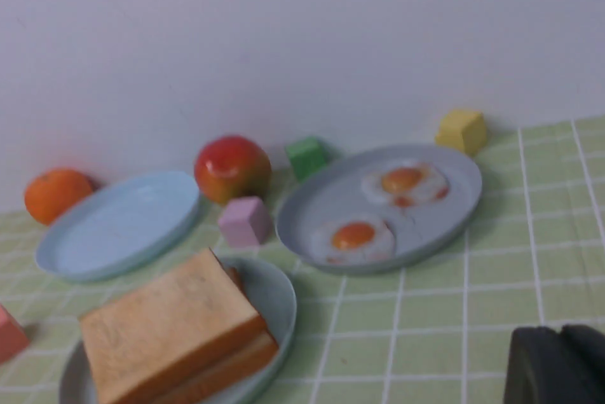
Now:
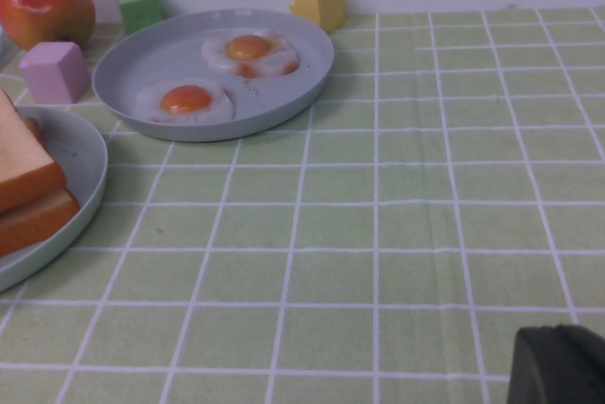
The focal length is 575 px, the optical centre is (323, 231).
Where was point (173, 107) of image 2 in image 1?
[343, 243]
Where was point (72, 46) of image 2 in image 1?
[256, 200]
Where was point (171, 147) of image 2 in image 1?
[344, 279]
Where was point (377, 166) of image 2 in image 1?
[539, 285]
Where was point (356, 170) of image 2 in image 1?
[518, 291]
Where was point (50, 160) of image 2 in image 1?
[254, 310]
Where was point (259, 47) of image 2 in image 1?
[411, 177]
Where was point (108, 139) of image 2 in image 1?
[293, 278]
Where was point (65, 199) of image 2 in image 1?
[267, 340]
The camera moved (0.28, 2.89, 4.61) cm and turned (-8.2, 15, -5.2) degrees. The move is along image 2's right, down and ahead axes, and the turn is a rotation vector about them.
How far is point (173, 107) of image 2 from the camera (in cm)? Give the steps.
Match in image 1: (343, 243)
Lens distortion: small
Corrected for the turn = (343, 243) rotated by (8.2, -15, 5.2) degrees = (192, 154)
Disparity in y = 154 - 107 = 47 px
Pixels from centre = 154 - 231 = -77 px
Depth = (focal length * move down - pixels from centre * move ahead) / disparity = (575 * 2.89 - (-77) * 4.61) / 47 = (1661.75 - (-354.97)) / 47 = 2016.72 / 47 = 42.9 cm
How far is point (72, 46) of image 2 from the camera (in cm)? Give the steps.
Match in image 1: (256, 200)
Lens distortion: small
Corrected for the turn = (256, 200) rotated by (8.2, -15, 5.2) degrees = (99, 97)
Disparity in y = 97 - 46 = 51 px
Pixels from centre = 97 - 231 = -134 px
Depth = (focal length * move down - pixels from centre * move ahead) / disparity = (575 * 2.89 - (-134) * 4.61) / 51 = (1661.75 - (-617.74)) / 51 = 2279.49 / 51 = 44.7 cm
